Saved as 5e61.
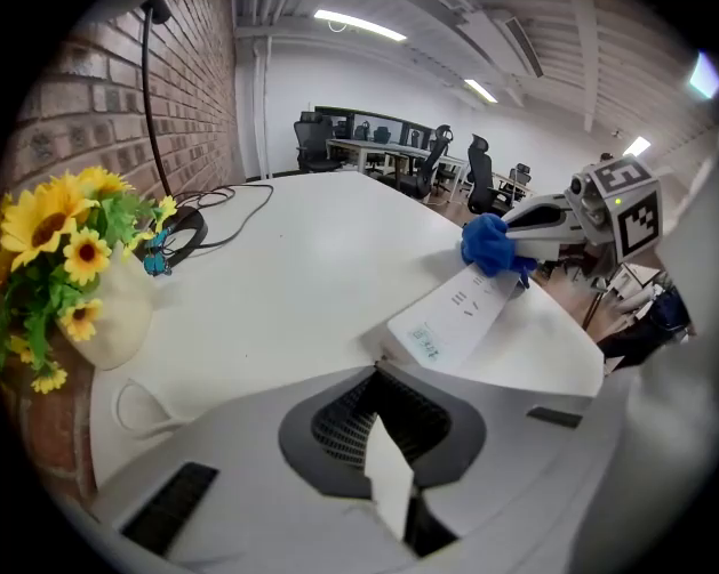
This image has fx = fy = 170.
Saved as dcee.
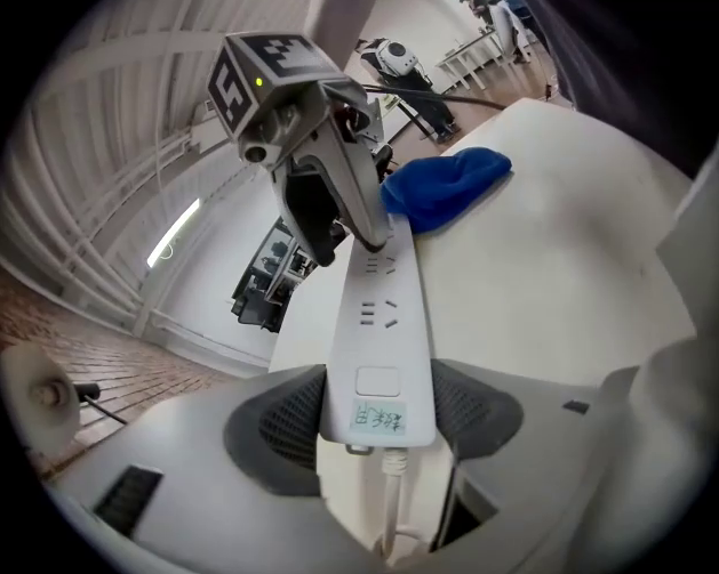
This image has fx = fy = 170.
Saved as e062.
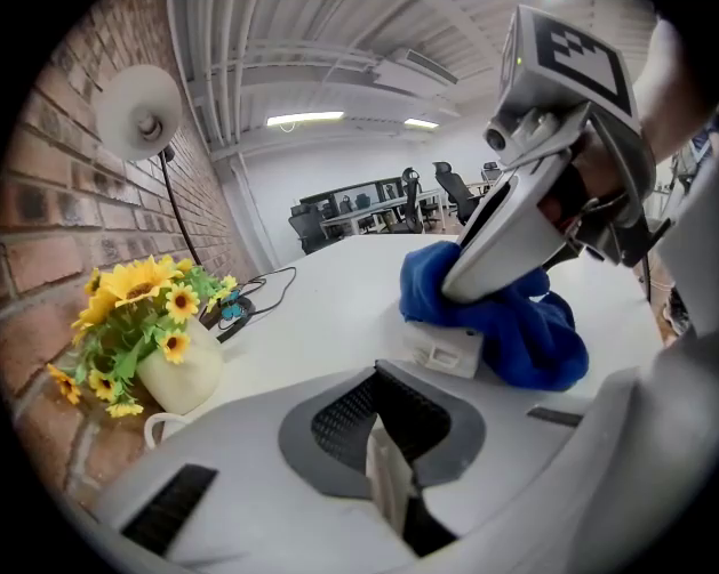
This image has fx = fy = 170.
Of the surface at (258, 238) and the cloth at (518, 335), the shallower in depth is the cloth at (518, 335).
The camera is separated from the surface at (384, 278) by 27.8 cm.
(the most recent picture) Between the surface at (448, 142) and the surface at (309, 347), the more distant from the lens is the surface at (448, 142).
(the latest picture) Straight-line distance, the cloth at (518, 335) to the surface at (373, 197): 460.3 cm.
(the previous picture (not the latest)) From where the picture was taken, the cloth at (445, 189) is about 14.7 cm away.
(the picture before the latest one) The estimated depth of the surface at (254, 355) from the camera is 285.0 cm.
